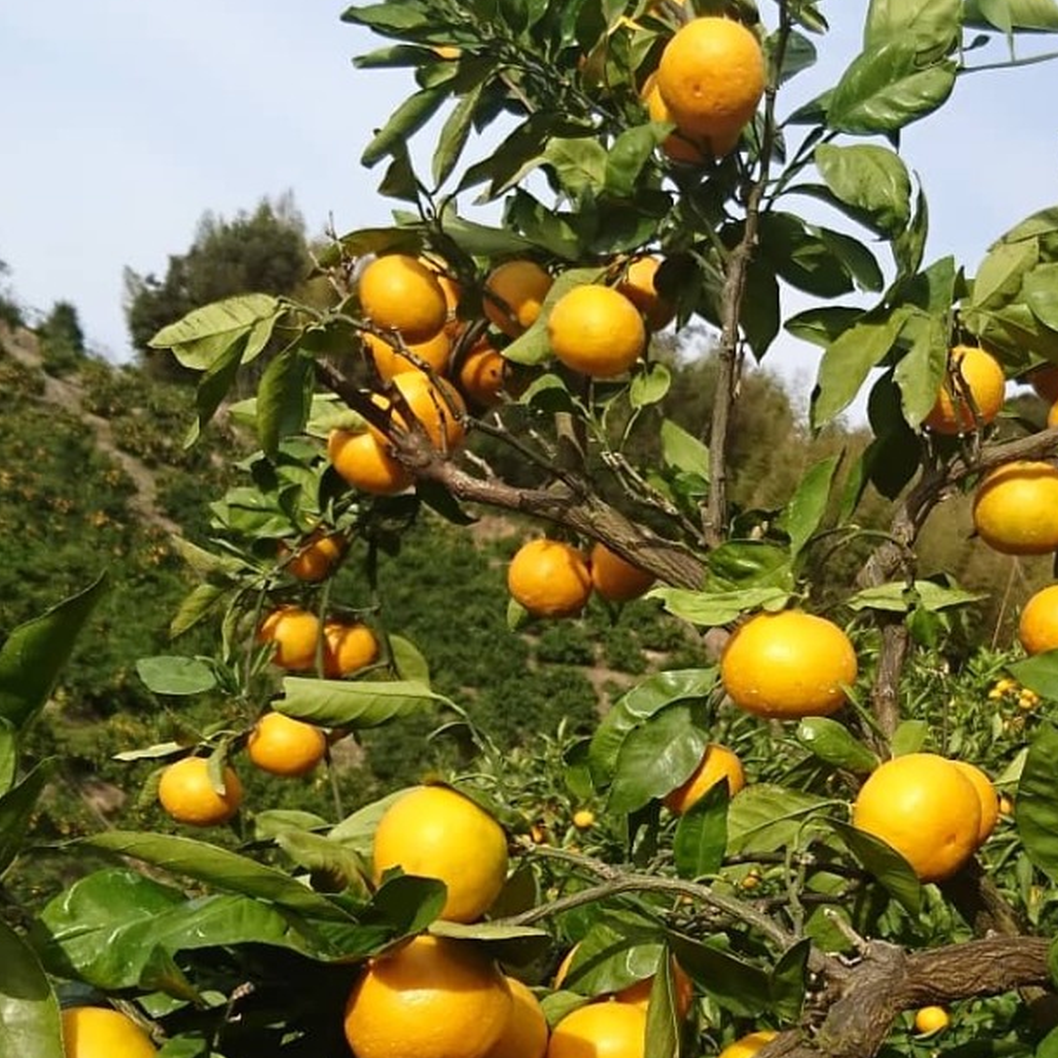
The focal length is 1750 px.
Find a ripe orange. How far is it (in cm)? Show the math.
Position in the image: (426, 1013)
Edge pixels: (352, 1051), (501, 974)
Size in the image = sqrt((501 - 352)**2 + (1051 - 974)**2) = 168 px
Physical size ~ 7.4 cm
Distance = focal length * physical size / size in the image = 1750 * 7.4 / 168 = 77.1 cm
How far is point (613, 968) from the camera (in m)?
0.907
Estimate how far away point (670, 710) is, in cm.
100.8
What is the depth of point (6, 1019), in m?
0.677
